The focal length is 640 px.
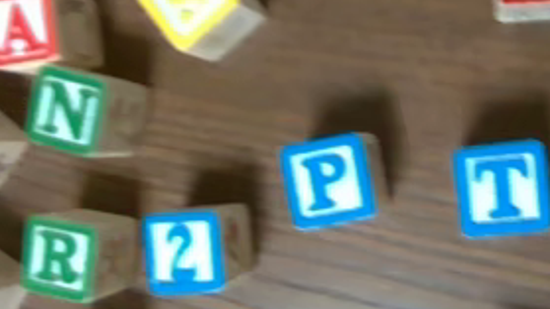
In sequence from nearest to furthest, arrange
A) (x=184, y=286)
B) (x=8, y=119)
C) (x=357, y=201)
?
1. (x=357, y=201)
2. (x=184, y=286)
3. (x=8, y=119)

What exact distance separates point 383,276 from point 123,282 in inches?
4.31

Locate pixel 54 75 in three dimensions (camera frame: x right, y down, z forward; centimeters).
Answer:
(-8.1, -2.9, 26.1)

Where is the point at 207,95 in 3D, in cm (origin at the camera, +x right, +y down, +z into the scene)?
(-2.6, -2.4, 27.3)

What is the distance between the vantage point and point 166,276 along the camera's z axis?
24.7 centimetres

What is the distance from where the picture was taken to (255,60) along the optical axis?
266 millimetres

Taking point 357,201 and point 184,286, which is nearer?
point 357,201

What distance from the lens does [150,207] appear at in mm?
283

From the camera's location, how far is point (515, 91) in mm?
231

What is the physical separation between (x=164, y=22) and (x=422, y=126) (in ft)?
0.337

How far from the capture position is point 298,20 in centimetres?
25.9

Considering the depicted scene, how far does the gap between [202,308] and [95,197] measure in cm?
6.6

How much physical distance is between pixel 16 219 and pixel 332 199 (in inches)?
6.09

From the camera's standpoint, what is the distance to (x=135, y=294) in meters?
0.286

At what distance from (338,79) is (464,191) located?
0.073m

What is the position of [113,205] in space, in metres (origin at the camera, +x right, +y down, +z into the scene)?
(-0.067, 0.022, 0.289)

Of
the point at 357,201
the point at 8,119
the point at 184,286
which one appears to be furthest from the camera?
the point at 8,119

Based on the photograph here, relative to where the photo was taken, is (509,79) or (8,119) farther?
(8,119)

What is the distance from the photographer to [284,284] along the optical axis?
263 mm

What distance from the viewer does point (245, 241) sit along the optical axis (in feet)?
0.859

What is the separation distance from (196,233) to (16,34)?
4.09 inches

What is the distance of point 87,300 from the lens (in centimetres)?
25.9
